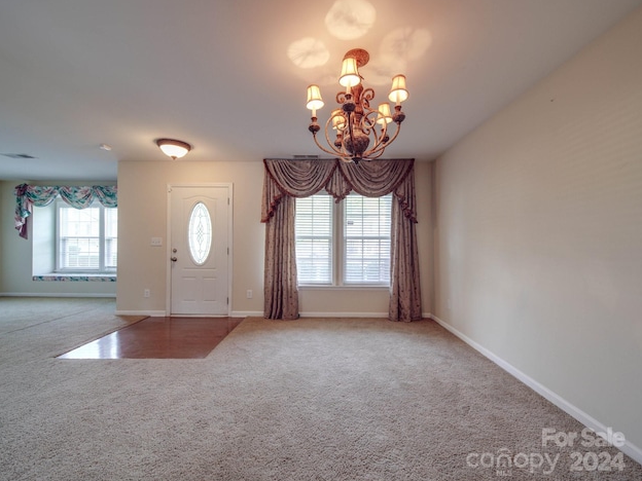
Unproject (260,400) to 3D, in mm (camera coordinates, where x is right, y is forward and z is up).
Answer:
(-446, 2009, -1185)

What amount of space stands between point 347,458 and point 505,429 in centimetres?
104

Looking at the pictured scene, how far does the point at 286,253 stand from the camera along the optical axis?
165 inches

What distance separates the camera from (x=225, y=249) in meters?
4.31

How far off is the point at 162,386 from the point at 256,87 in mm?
2570

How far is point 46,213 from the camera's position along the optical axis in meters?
5.87

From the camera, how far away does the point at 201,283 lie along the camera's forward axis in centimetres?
431

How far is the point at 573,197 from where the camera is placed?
1.89 meters

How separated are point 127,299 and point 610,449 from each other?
5.48m

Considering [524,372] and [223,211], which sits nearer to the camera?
[524,372]

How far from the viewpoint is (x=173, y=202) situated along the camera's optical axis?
170 inches

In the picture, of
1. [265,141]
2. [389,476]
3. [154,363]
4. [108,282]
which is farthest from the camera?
[108,282]

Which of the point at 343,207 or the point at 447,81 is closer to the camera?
the point at 447,81

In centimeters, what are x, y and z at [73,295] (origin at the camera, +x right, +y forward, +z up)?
(-523, 572, -117)

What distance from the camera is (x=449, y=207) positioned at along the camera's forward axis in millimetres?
3711

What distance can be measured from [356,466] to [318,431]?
1.08ft

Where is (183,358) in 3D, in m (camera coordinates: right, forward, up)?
(-1.38, 2.72, -1.18)

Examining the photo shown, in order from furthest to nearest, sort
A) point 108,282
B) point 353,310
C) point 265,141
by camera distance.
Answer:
point 108,282 > point 353,310 > point 265,141

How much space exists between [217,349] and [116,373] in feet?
2.89

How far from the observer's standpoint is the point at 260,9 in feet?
4.99

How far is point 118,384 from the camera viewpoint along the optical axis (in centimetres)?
219

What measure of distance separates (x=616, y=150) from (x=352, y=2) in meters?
1.74

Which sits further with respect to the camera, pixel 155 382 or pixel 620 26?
pixel 155 382
